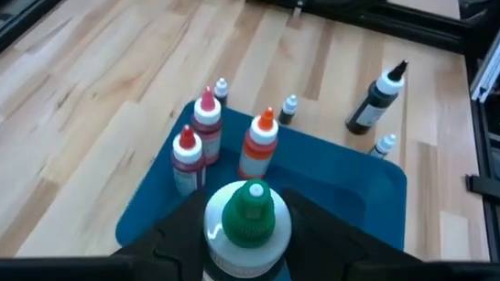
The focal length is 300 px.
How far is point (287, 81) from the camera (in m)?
0.47
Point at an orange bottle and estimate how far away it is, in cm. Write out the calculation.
Pixel: (260, 141)
Edge pixels: (245, 140), (275, 147)
Size in the image = √((275 − 245)² + (147 − 140)²) = 31 px
True size ≈ 3.2 cm
Depth = focal length × true size / size in the image = 300 × 3.2 / 31 = 31.0 cm
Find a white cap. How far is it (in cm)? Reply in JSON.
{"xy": [220, 90], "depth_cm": 40.5}
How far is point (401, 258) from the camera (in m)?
0.06
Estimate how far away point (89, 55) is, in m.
0.48
